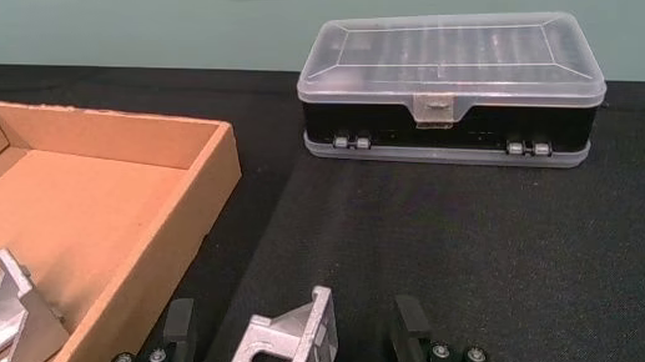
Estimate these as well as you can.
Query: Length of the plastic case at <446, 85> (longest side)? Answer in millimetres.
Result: I make the plastic case at <446, 85> about 154 mm.
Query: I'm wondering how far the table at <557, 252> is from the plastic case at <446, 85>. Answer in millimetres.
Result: Close to 97 mm.
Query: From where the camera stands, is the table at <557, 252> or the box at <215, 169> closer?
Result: The table is closest.
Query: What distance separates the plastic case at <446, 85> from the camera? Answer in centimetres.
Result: Around 26.1 cm.
